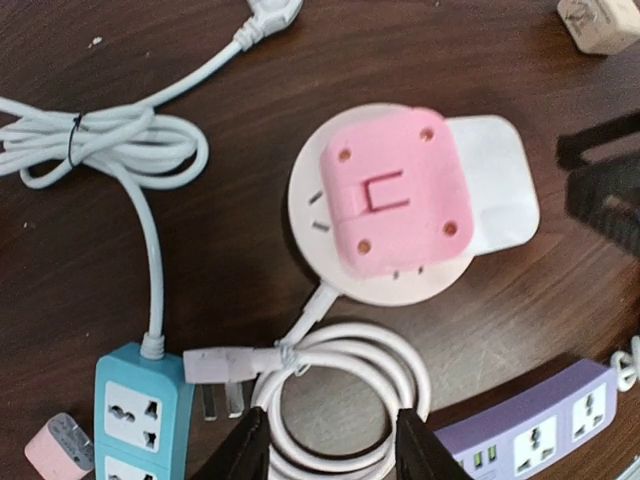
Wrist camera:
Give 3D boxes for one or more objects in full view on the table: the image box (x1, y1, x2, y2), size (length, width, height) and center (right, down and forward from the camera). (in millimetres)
pink plug adapter: [321, 108, 474, 277], [64, 53, 62], [30, -18, 155] mm

